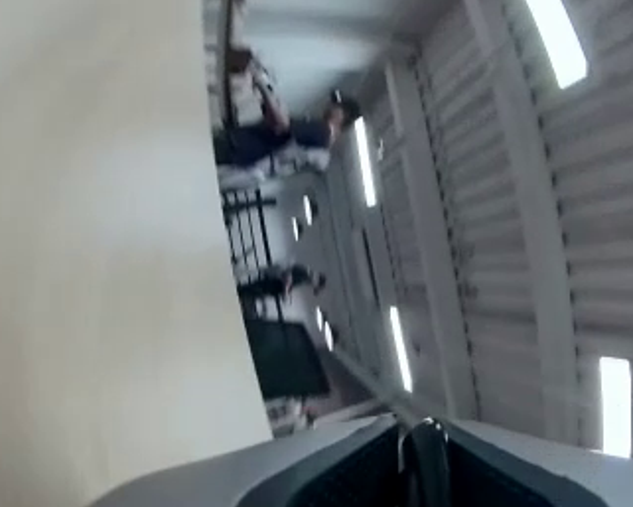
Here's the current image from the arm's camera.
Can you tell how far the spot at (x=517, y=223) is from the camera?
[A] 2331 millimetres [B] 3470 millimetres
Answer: A
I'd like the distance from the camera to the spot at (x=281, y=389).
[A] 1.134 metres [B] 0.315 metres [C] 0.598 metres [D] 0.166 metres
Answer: A
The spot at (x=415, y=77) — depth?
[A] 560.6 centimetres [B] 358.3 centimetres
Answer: B
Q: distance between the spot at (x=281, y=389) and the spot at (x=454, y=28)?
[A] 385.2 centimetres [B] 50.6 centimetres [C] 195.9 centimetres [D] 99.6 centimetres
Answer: A
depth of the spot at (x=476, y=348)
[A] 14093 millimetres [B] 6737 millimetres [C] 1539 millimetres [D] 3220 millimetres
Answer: D
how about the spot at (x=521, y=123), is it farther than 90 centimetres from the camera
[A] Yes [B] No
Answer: A
